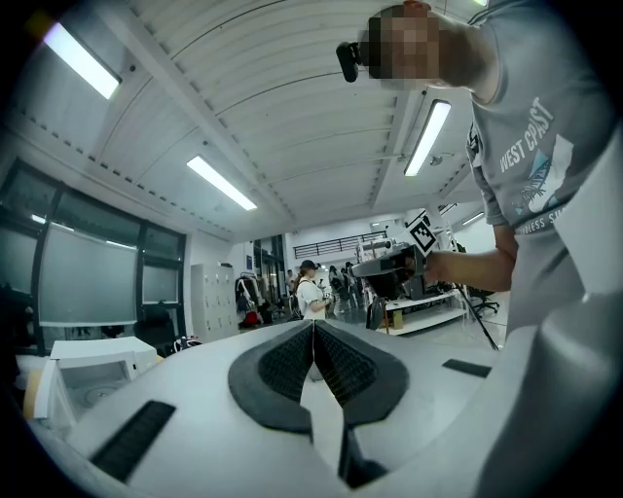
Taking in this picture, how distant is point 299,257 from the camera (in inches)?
183.92

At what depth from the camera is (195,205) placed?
2.358 metres

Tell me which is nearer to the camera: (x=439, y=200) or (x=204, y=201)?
(x=204, y=201)

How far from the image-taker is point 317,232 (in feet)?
15.417

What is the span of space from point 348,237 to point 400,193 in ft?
6.383

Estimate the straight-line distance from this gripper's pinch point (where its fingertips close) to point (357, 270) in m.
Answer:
0.172

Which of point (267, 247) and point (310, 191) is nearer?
point (310, 191)

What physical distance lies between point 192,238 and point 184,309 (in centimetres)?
149.3

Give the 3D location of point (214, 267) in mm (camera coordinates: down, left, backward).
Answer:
(400, 2006, -2647)

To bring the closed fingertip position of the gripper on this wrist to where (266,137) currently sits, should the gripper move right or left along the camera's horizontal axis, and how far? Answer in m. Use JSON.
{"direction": "left", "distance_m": 0.562}

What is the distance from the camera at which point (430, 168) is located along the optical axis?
2.161 metres

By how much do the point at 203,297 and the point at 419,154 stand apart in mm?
4043

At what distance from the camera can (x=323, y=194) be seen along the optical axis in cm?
281.9

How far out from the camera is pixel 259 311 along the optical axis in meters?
4.036

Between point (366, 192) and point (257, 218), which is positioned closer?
point (366, 192)

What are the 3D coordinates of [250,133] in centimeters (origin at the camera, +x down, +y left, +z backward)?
(-131.1, 71.3, -134.5)

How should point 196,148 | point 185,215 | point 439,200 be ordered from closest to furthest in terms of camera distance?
point 196,148 < point 185,215 < point 439,200

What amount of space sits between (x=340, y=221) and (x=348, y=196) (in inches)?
25.72

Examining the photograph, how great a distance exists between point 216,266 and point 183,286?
0.852 meters

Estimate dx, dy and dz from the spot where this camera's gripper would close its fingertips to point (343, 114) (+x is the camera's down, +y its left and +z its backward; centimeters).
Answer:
(-154.4, -32.3, -116.2)

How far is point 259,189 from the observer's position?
2.079 meters

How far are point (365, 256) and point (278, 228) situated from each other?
220.9 centimetres

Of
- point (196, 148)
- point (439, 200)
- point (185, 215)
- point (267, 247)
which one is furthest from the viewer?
point (267, 247)

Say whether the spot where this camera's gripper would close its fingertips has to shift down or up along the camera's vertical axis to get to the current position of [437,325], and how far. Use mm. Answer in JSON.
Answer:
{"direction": "down", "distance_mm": 1409}

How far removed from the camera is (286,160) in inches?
73.51

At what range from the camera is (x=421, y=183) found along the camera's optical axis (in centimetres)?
263.3

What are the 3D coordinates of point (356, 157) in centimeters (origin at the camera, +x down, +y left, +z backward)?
(-137.4, -65.2, -194.4)
